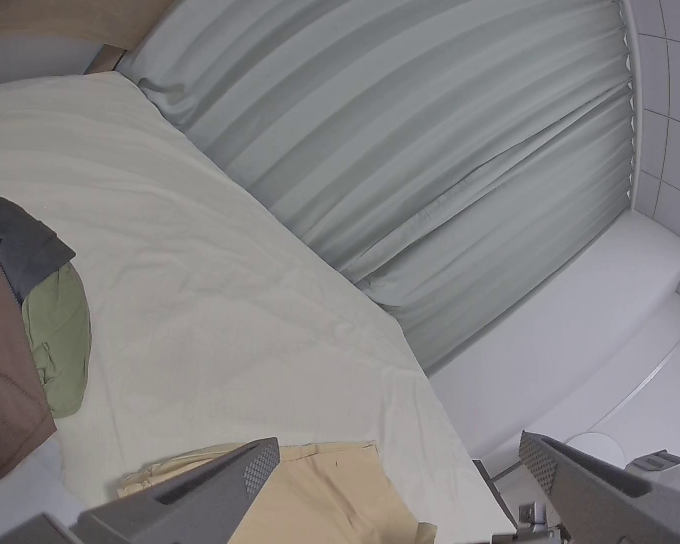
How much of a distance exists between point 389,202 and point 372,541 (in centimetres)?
128.1

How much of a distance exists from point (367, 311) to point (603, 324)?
1985mm

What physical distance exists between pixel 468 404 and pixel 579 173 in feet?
6.624

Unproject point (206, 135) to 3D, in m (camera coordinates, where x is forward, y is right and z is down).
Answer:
(0.955, -0.542, -0.546)

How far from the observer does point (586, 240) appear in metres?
1.672

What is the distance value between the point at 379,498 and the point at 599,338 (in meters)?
2.238

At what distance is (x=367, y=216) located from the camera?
4.275ft

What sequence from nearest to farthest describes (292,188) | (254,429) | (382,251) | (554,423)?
(254,429) → (292,188) → (382,251) → (554,423)

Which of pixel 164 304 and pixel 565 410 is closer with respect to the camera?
pixel 164 304

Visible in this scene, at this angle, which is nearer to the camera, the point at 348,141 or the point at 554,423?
the point at 348,141

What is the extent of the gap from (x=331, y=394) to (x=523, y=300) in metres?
2.086

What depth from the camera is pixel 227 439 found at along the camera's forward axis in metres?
0.289

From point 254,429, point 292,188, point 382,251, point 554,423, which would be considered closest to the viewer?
point 254,429

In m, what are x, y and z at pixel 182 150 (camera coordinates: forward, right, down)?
(0.797, -0.533, -0.411)

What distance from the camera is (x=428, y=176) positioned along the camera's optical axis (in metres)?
1.226

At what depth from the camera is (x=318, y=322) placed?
2.533 ft

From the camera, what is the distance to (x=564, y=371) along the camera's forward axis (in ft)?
4.818

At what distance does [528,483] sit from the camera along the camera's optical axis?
1458mm

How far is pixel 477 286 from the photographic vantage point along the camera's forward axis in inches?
66.20

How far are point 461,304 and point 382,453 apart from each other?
4.933 feet

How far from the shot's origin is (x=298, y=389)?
0.473 m

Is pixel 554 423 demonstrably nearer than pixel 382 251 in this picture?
No

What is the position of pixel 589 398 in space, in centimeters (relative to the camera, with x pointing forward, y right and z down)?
(149.9, 228.4, 111.7)
